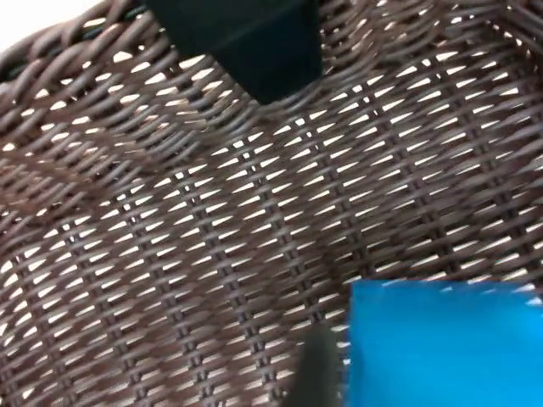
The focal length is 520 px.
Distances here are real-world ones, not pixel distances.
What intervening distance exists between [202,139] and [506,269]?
0.390 feet

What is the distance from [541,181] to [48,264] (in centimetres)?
18.7

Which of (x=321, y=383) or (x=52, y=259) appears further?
(x=52, y=259)

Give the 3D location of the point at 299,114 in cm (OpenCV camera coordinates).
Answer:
(1.1, -4.0, 19.7)

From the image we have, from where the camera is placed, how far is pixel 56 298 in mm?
204

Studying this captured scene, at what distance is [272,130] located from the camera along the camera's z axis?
0.651 feet

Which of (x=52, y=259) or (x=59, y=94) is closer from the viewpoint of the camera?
(x=59, y=94)

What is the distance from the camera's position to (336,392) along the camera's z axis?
8.7 centimetres

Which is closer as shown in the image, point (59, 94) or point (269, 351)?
point (59, 94)

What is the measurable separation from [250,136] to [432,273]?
0.08 m

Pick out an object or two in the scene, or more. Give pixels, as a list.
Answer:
- basket floor [212, 255]
- large blue block [441, 342]

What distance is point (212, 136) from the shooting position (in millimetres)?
194

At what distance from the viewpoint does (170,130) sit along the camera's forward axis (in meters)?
0.19

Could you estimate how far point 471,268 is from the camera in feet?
0.61

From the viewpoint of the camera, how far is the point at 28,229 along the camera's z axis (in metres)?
0.21

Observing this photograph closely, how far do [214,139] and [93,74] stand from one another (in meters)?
0.05

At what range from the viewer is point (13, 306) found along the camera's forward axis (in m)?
0.20

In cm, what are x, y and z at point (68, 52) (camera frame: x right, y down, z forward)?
(-5.7, -4.7, 14.8)
